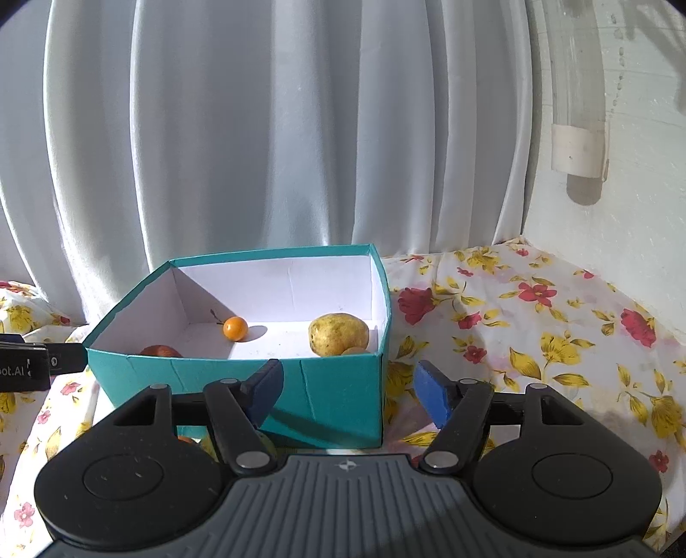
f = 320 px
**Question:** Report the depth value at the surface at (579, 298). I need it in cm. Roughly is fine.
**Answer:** 43 cm

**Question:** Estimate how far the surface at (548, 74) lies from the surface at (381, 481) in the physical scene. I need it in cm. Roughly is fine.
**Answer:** 68 cm

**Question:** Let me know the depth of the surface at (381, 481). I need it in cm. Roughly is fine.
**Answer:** 5 cm

